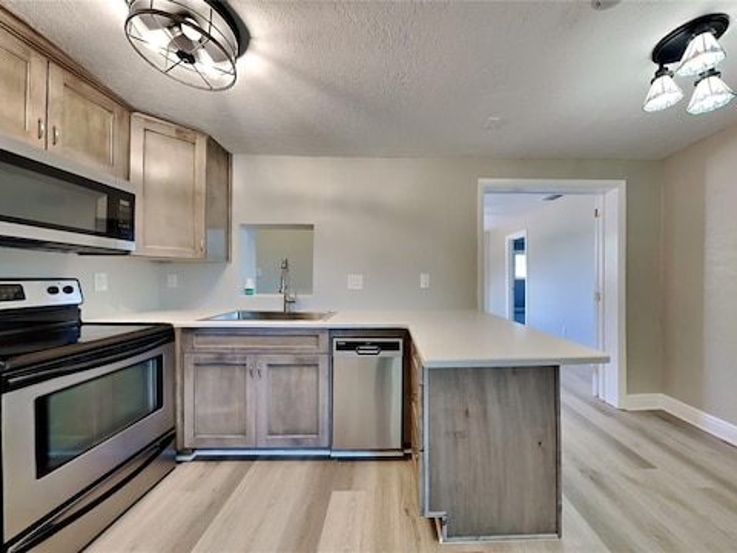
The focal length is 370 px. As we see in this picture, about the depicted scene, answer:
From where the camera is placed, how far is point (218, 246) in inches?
113

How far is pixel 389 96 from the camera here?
2028mm

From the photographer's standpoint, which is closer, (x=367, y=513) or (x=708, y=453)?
(x=367, y=513)

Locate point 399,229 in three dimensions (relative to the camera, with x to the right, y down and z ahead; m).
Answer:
(0.27, -0.38, 3.02)

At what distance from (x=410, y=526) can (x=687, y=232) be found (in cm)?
286

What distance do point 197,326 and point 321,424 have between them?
960 millimetres

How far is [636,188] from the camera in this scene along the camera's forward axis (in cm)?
294

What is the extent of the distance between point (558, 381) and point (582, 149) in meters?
2.05

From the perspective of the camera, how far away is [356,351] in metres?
2.27

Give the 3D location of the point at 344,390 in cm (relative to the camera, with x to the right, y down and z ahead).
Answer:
(-13, 70, 229)

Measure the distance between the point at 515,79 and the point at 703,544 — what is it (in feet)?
7.35

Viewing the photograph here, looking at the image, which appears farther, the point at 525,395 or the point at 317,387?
the point at 317,387

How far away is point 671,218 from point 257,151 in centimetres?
334

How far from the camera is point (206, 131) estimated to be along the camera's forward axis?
2594 mm

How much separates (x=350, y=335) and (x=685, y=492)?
1956 mm

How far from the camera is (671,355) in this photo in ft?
9.23

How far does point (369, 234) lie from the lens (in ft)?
9.94

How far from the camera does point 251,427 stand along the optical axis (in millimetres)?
2331

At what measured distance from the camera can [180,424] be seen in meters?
2.34

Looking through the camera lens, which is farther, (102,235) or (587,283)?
(587,283)

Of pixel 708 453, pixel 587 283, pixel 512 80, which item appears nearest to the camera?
pixel 512 80

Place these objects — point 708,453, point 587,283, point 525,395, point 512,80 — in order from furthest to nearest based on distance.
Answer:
point 587,283 > point 708,453 > point 512,80 > point 525,395

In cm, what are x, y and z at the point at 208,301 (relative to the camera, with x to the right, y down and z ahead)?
(-125, 20, 305)
